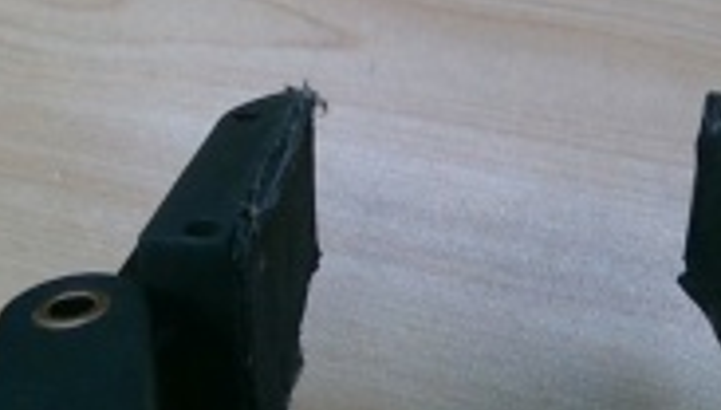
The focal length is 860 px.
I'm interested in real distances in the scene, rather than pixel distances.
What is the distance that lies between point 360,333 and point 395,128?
37mm

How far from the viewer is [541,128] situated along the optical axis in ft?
0.473

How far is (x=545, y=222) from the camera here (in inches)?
5.33

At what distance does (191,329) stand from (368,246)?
0.065 meters

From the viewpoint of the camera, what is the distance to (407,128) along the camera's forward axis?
0.148 m

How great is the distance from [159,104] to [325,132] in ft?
0.105

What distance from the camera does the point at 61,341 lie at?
0.067m

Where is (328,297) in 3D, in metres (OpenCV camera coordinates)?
(-0.005, 0.014, 0.135)

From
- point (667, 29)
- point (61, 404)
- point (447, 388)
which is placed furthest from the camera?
point (667, 29)

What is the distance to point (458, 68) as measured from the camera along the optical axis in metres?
0.153

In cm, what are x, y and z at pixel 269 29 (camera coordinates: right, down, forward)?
(-1.7, -3.4, 16.4)

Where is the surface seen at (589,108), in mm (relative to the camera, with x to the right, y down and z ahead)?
(40, -17, 145)

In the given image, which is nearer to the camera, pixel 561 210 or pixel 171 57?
pixel 561 210

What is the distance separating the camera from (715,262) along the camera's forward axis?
0.310ft

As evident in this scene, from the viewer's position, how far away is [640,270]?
12.9 centimetres

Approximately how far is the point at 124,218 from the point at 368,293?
0.146 ft

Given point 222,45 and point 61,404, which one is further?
point 222,45

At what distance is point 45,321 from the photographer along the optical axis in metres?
0.069

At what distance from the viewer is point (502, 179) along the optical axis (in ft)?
0.461

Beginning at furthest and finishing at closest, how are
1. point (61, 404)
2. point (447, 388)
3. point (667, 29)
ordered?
point (667, 29) > point (447, 388) > point (61, 404)

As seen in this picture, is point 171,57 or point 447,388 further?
point 171,57

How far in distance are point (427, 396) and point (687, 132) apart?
62 millimetres
